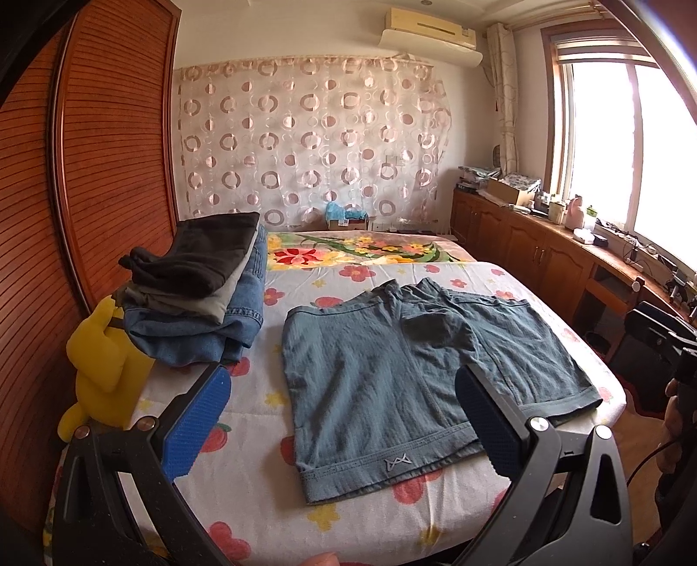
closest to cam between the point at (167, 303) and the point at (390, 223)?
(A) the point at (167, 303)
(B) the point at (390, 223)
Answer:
A
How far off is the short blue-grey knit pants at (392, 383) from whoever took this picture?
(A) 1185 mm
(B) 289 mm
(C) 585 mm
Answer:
B
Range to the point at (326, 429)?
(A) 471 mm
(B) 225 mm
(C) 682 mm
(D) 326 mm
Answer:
B
